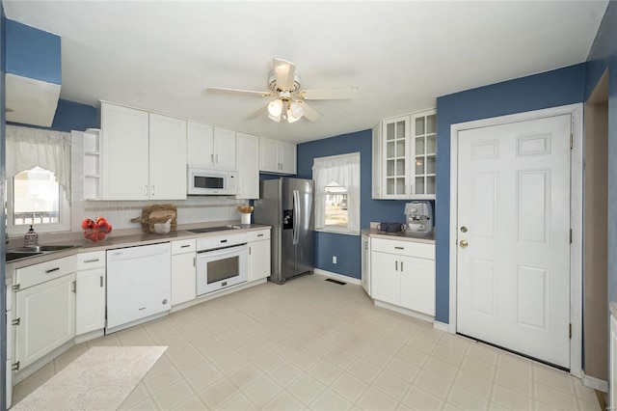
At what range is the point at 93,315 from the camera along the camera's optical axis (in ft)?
8.11

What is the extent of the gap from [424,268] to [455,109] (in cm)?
171

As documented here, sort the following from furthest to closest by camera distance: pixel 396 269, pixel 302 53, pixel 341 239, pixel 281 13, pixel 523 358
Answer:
pixel 341 239 → pixel 396 269 → pixel 523 358 → pixel 302 53 → pixel 281 13

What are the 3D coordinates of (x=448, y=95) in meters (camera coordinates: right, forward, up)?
(1.45, 2.64, 1.13)

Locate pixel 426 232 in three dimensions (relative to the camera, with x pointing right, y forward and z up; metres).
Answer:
(1.46, 3.16, -0.34)

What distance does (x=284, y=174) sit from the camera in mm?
4949

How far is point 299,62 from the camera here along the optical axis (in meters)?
2.00

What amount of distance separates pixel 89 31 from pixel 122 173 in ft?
5.47

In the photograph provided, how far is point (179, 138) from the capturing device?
3.42m

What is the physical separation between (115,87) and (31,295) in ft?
6.29

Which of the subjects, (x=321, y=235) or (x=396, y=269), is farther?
(x=321, y=235)

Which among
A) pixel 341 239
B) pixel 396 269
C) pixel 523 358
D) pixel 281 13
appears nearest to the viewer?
pixel 281 13

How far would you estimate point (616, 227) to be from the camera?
127cm

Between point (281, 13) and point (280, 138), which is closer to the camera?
point (281, 13)

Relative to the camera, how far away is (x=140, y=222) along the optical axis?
3371 mm

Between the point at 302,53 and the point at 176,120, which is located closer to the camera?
the point at 302,53

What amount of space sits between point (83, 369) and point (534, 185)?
4.07 m

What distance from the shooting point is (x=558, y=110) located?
6.89 feet

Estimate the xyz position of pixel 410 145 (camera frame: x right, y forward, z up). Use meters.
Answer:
(1.28, 3.23, 0.76)

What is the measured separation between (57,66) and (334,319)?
321 cm

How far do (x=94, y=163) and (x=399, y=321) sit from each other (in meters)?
3.91

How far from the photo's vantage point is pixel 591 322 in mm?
1923

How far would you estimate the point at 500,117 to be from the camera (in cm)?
236
